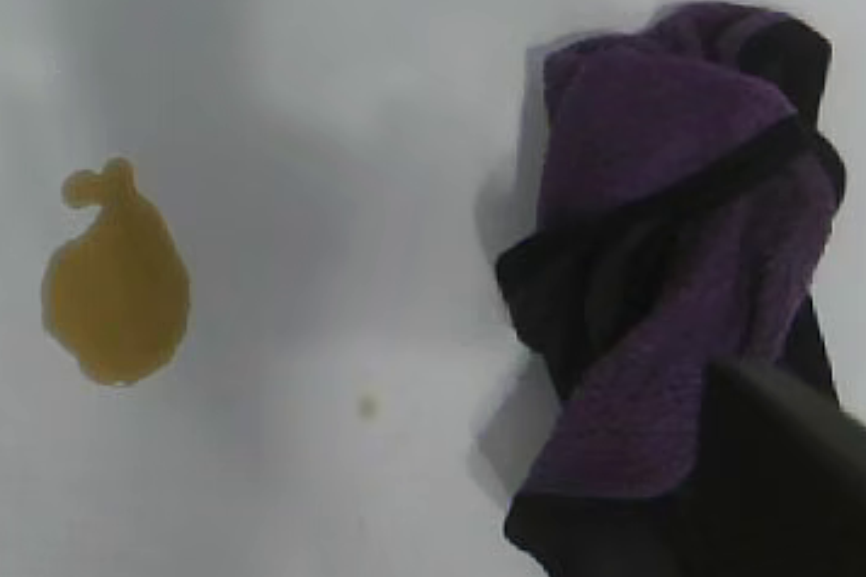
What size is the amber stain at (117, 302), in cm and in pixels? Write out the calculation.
Actual size ~ 5.6 cm
Edges: (63, 183), (151, 375)
Size in the image = sqrt((151 - 63)**2 + (375 - 183)**2) = 211 px
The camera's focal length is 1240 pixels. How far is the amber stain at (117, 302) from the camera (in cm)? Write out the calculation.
Depth = focal length * actual size / size in the image = 1240 * 5.6 / 211 = 32.9 cm
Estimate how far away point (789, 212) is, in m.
0.253
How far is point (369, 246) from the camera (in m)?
0.303
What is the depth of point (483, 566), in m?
0.288
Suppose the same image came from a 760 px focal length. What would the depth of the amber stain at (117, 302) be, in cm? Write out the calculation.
Depth = focal length * actual size / size in the image = 760 * 5.6 / 211 = 20.2 cm
